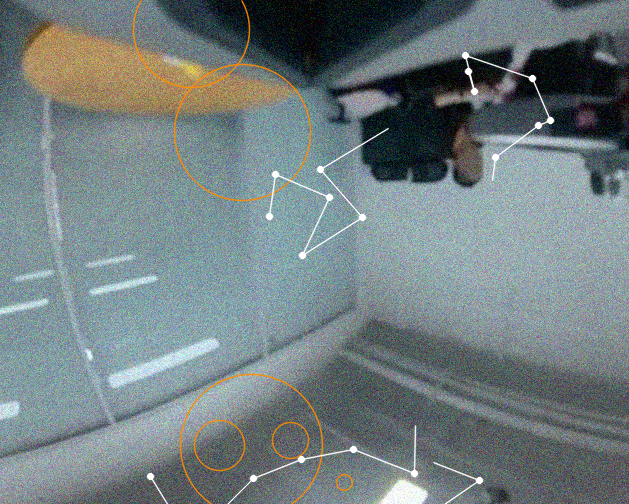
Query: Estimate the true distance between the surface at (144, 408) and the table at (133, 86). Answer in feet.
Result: Approximately 5.4 ft
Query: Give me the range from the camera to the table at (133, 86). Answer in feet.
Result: Approximately 2.5 ft
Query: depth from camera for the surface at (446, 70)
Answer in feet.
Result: Approximately 3.8 ft
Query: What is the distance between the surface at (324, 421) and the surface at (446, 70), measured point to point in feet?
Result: Approximately 10.2 ft
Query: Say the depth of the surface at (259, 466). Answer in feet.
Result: Approximately 6.8 ft
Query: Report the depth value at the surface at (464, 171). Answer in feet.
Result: Approximately 4.5 ft
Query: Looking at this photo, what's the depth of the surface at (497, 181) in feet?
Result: Approximately 5.6 ft
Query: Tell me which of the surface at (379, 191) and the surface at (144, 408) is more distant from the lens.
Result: The surface at (379, 191)
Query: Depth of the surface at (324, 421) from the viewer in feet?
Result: Approximately 8.7 ft
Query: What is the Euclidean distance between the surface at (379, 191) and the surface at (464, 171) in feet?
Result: Approximately 3.3 ft
